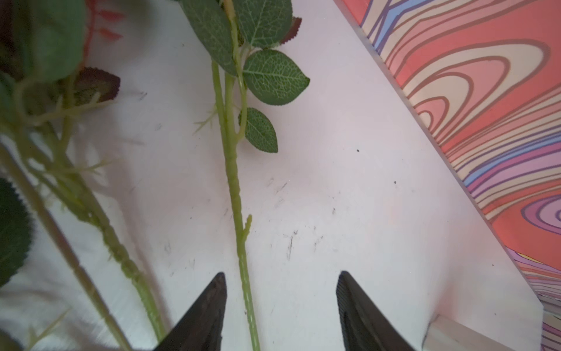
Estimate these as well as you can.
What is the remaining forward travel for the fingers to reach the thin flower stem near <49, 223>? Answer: about 11 millimetres
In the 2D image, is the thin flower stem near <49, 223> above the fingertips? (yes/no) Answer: yes
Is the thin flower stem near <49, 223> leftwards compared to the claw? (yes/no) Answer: yes
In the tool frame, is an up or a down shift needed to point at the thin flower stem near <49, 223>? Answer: up
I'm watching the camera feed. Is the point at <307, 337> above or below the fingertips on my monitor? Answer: below
